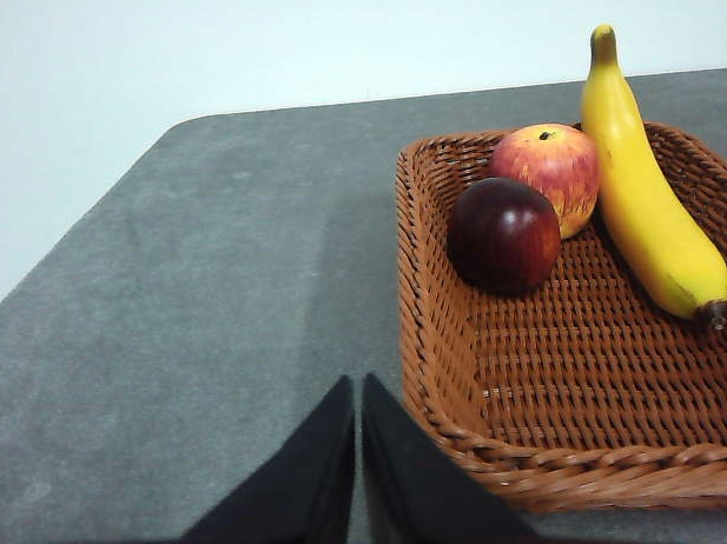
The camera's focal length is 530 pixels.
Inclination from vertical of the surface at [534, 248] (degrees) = 16
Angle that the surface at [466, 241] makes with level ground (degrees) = 81
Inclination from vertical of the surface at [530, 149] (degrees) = 67
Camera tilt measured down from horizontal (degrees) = 34
